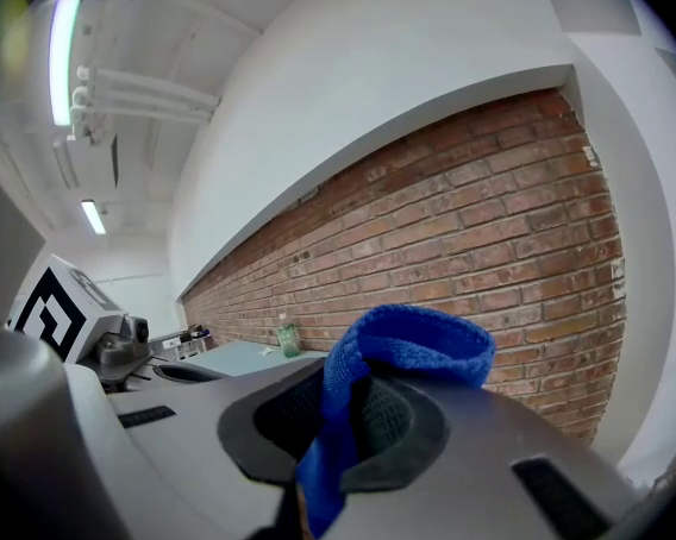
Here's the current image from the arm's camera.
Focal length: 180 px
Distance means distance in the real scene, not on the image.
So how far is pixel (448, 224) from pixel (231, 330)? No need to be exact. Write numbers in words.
one hundred seventy-five centimetres
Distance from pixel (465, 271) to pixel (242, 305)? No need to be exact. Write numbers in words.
one hundred thirty-six centimetres
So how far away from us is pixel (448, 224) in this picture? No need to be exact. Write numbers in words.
forty-five centimetres
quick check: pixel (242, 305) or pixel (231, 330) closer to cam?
pixel (242, 305)
